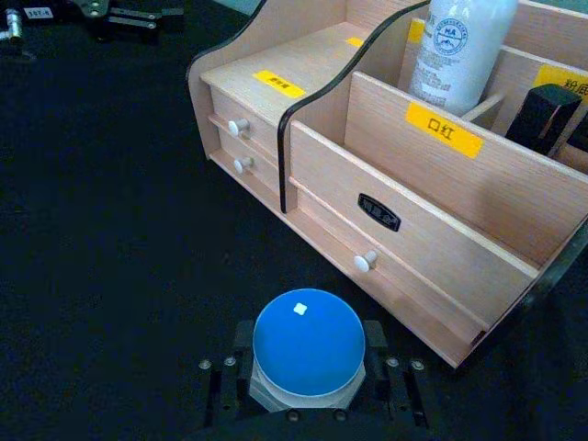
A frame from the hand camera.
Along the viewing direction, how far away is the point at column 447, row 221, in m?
~0.17 meters.
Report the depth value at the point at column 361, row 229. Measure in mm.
~229 millimeters.
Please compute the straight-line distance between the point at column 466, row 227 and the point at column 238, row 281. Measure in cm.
~15 centimeters.
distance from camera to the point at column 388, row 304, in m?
~0.24 meters.
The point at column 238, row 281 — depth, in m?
~0.26 meters.
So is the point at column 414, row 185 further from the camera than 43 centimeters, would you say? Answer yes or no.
No.
